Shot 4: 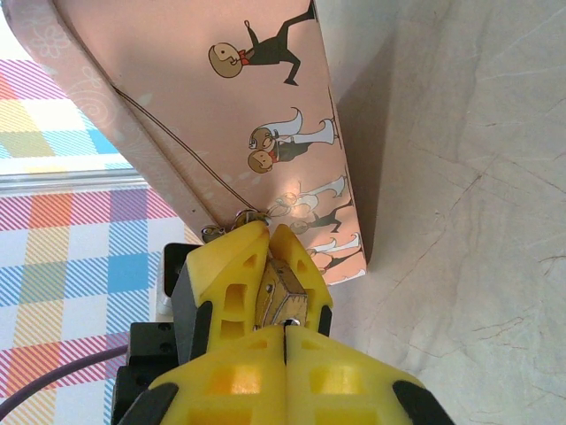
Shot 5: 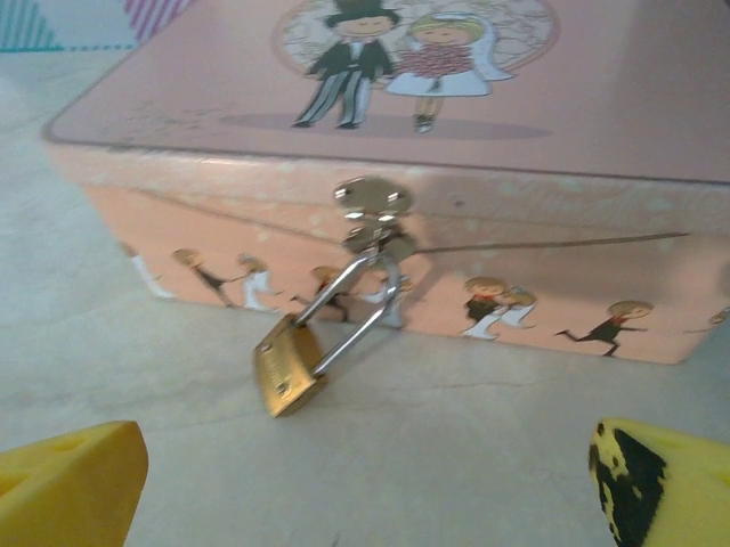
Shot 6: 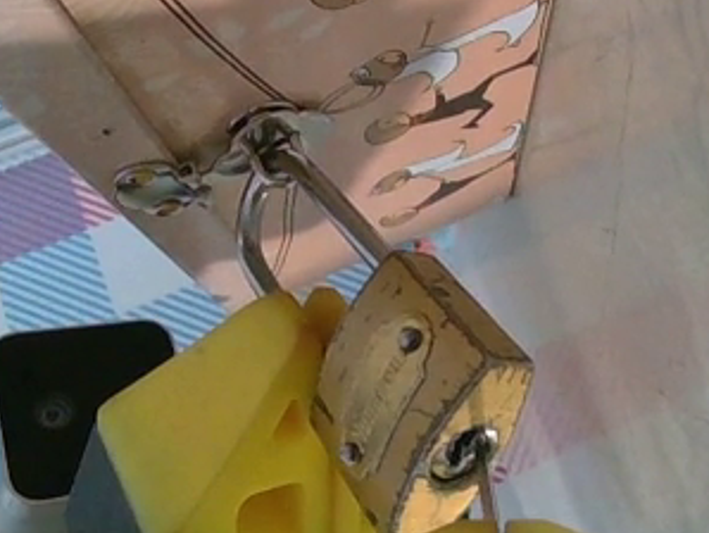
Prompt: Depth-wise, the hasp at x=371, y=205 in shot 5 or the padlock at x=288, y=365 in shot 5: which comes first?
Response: The hasp.

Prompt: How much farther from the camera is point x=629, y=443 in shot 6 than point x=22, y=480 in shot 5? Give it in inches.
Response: 7.1 inches.

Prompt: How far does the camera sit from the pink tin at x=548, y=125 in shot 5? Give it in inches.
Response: 5.2 inches.

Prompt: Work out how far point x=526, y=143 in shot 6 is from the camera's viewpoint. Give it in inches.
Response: 8.9 inches.

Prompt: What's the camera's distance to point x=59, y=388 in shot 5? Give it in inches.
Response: 7.3 inches.

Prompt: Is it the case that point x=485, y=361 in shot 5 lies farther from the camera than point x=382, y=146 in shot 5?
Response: Yes.

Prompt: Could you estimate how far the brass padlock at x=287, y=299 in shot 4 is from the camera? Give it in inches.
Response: 5.2 inches.

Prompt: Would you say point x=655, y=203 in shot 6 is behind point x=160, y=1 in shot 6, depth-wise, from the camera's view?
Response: Yes.

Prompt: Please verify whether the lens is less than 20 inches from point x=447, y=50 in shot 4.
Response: Yes.

